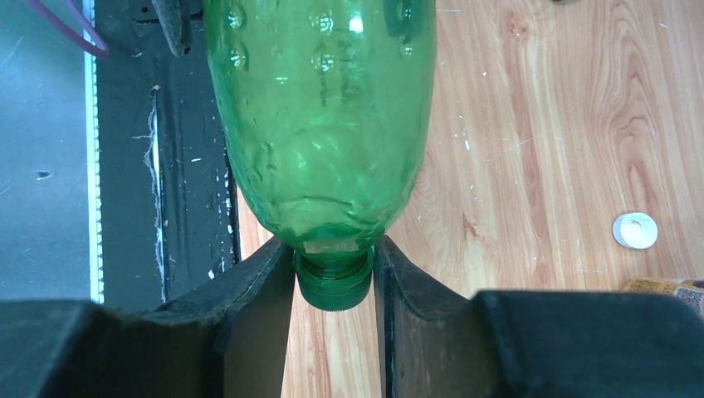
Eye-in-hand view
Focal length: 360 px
Horizontally in the camera view, the space between the green bottle at pixel (321, 62) and the white cap at pixel (634, 225) lies on which side of the green bottle at pixel (321, 62), right or left?
right
With y growing downward, would a filter keeping objects whose y is greater than the y of the green bottle at pixel (321, 62) keep the green cap at pixel (330, 293)?
yes
Looking through the wrist camera, on which side of the gripper would you find the white cap at pixel (634, 225): left or right?
right
Which is safer from a crop that removes the bottom part of the photo, the white cap at pixel (634, 225) or the green bottle at pixel (321, 62)?
the green bottle
With one ping from a sonar on the camera, would it pick up the echo off the white cap at pixel (634, 225) after the one off the green cap at pixel (330, 293)?
yes
